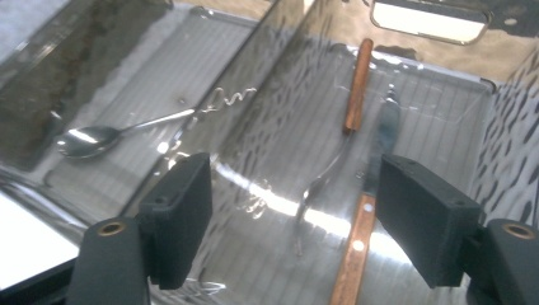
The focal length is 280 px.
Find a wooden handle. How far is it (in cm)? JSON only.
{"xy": [361, 223], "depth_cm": 19.6}
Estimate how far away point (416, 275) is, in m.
0.18
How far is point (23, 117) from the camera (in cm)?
22.3
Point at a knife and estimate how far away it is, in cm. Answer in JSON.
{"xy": [351, 292], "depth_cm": 17.6}
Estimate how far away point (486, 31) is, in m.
0.21
